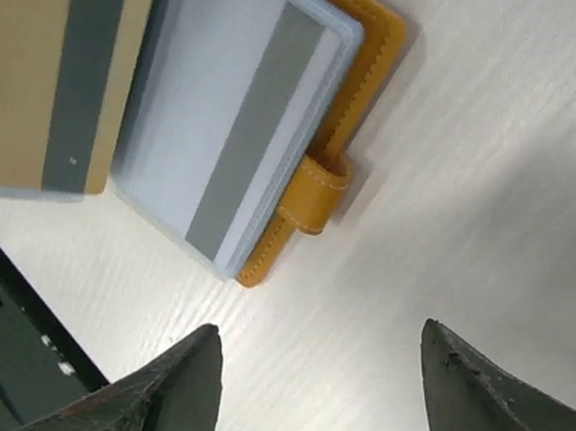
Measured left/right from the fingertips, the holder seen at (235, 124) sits 2.6 centimeters left.
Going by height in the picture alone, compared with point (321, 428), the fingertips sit higher.
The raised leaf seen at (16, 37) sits 11.2 centimeters from the gripper's fingertips.
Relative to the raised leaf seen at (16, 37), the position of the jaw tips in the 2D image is lower.
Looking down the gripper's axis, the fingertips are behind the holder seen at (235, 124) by 5.8 centimeters.
